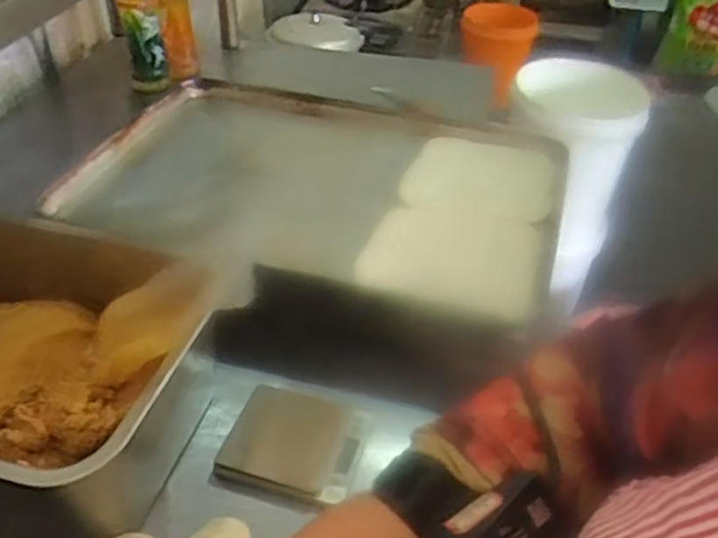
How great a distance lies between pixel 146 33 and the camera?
1.19 m

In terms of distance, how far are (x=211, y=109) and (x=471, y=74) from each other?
2.037ft

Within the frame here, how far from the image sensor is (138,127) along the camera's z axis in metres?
0.98

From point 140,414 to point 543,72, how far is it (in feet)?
4.92

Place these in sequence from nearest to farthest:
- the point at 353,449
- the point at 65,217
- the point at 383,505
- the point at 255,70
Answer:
the point at 383,505
the point at 353,449
the point at 65,217
the point at 255,70

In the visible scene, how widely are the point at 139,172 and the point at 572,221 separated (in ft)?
3.72

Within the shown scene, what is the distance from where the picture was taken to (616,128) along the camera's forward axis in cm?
150.1

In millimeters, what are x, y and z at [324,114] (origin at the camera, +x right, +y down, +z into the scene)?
(-51, -234, 1049)

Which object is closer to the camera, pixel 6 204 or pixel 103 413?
pixel 103 413

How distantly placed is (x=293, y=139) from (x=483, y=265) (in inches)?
14.30

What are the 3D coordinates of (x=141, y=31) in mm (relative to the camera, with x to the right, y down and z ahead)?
(-370, -405, 1189)

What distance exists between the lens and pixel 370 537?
0.34m

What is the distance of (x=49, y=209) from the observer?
83.7 centimetres

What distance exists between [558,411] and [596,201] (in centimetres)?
142.8

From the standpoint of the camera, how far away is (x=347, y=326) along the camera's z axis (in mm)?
797

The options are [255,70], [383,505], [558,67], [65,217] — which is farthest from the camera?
[558,67]

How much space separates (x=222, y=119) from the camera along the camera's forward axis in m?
1.05

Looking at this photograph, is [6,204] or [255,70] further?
[255,70]

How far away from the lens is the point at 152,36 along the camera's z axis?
119.2 cm

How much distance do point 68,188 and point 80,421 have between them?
42.5cm

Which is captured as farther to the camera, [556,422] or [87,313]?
[87,313]

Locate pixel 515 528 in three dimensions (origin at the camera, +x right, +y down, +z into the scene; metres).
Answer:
(0.071, 0.118, 0.315)

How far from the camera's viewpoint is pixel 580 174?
1600 millimetres
